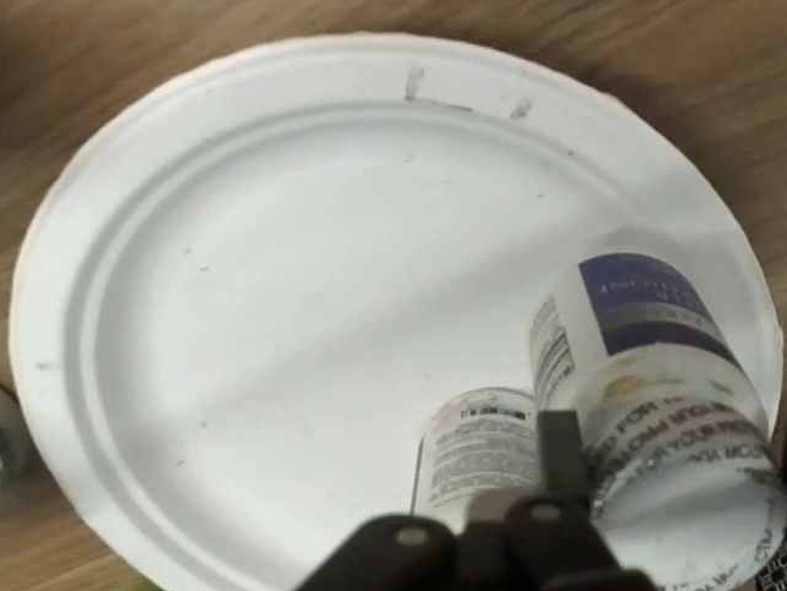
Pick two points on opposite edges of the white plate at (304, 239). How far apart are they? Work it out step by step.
Real size: about 20.3 cm
Edges: (30, 424), (691, 164)
Size in pixels = sqrt((691 - 30)^2 + (424 - 164)^2) = 710 px
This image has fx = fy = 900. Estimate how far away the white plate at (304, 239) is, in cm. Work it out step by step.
Distance = focal length * real size / size in pixels = 900 * 20.3 / 710 = 25.7 cm
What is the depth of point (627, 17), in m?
0.223
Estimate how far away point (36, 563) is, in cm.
31.8
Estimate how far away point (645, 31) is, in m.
0.225
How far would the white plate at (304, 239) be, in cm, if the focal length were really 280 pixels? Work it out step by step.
Distance = focal length * real size / size in pixels = 280 * 20.3 / 710 = 8.0 cm
